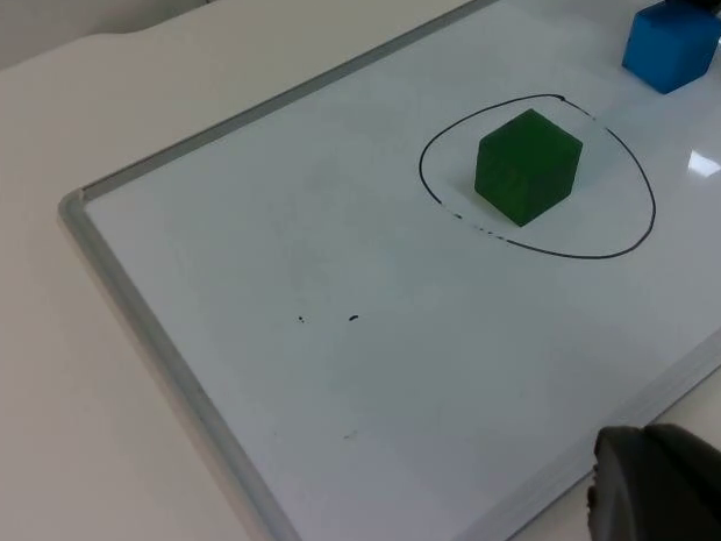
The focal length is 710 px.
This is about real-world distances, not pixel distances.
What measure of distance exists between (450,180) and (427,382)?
0.175 m

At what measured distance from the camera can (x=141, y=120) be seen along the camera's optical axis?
0.613 meters

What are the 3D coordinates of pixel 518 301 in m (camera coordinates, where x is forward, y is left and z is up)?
(0.467, -0.103, -0.021)

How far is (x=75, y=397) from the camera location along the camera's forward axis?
0.444 metres

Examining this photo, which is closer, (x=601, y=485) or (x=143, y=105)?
(x=601, y=485)

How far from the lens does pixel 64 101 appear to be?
2.085ft

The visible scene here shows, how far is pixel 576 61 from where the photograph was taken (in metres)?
0.622

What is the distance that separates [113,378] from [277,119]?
26.0cm

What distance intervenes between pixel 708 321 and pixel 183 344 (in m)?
0.333

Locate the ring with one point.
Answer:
[637, 186]

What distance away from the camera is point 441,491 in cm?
39.1

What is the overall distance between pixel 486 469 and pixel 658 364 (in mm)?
127

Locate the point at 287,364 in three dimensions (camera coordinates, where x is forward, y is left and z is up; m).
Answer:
(0.448, 0.046, -0.059)

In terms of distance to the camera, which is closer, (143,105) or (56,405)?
(56,405)

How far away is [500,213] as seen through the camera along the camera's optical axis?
0.515m

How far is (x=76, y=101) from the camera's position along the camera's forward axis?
0.634m

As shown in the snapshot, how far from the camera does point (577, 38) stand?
0.642m

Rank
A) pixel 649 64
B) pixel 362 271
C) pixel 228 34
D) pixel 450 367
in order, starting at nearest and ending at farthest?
pixel 450 367, pixel 362 271, pixel 649 64, pixel 228 34
